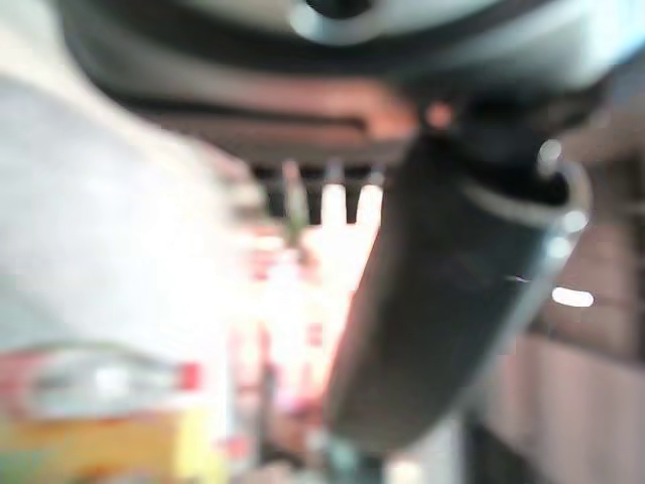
the depth at the surface at (x=617, y=37)? Answer in mm. Just the number.
31

Which is at less depth: the surface at (x=356, y=301) or the surface at (x=357, y=186)?
surface at (x=356, y=301)

camera to the surface at (x=243, y=100) distance pls
Answer in mm. Just the number.
50

camera distance: the surface at (x=379, y=239) less than the surface at (x=393, y=399)? Yes or no?
Yes

Estimate the distance from the camera to the surface at (x=183, y=52). Answer in mm. Just the number.
44

Say how far the surface at (x=617, y=37) is from the surface at (x=393, y=399). Answer in mm. Just the number.
88

In the actual world, the surface at (x=183, y=52) is how far from the surface at (x=243, y=100)? Answer in mm. Just the number.
10

